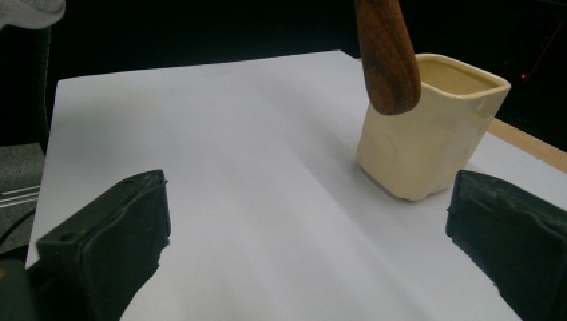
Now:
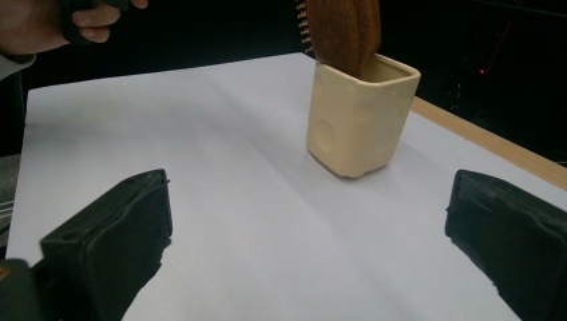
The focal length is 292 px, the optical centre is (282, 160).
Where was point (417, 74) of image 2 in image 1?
[507, 85]
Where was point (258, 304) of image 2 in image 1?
out of view
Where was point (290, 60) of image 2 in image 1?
[329, 58]
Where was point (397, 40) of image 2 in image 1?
[434, 40]
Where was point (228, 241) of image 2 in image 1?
[272, 271]
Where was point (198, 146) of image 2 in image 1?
[235, 152]
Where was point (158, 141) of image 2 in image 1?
[191, 143]
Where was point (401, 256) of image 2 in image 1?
[481, 306]
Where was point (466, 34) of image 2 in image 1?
[511, 35]
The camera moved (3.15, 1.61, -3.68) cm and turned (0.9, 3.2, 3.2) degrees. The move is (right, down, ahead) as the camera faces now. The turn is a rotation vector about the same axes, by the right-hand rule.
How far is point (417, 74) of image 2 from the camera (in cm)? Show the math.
In image 1: (507, 85)
Lens distortion: small
Without the rotation = (507, 85) rotated by (-0.9, -3.2, -3.2) degrees = (477, 81)
Disparity in x = 477 - 417 = 60 px
Pixels from centre = 477 - 282 = 195 px
Depth = (focal length * move right - pixels from centre * move ahead) / disparity = (292 * 3.15 - 195 * (-3.68)) / 60 = (919.8 - (-717.6)) / 60 = 1637.4 / 60 = 27.3 cm
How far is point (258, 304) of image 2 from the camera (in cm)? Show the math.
In image 1: out of view, so can't triangulate
Depth by eye ~ 20.1 cm
